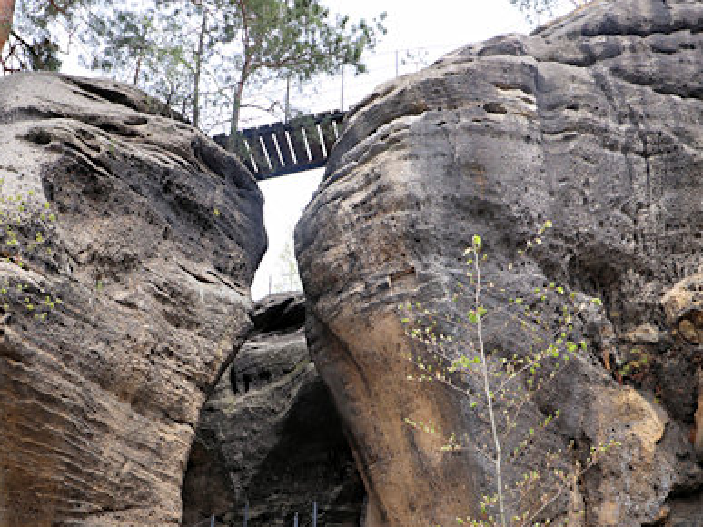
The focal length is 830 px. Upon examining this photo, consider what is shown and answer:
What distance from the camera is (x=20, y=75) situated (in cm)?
1218

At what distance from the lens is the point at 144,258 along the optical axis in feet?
36.2

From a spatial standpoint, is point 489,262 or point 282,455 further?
point 282,455

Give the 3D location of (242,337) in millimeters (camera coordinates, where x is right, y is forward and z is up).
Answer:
(-1570, 11906, -1058)

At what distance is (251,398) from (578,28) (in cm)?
791

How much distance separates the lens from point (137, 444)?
390 inches

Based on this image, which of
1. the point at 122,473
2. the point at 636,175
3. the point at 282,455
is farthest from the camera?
the point at 282,455

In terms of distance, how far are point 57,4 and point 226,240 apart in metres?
6.06

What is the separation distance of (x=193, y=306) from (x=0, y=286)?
119 inches

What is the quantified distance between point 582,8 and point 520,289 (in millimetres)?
5653

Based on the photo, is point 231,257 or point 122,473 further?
point 231,257

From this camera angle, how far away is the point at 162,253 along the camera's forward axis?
11384 millimetres

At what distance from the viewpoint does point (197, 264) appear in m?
11.9

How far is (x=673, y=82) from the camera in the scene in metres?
11.9

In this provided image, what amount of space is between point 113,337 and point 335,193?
142 inches

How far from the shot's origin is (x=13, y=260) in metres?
9.07

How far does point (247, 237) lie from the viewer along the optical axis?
13358mm

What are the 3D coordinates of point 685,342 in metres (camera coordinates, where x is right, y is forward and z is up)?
(4.15, 10.50, -0.98)

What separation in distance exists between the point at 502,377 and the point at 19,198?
560 cm

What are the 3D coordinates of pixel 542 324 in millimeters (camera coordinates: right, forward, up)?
(2319, 10225, -741)

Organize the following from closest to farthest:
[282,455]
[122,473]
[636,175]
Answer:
[122,473] < [636,175] < [282,455]

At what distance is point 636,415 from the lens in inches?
405
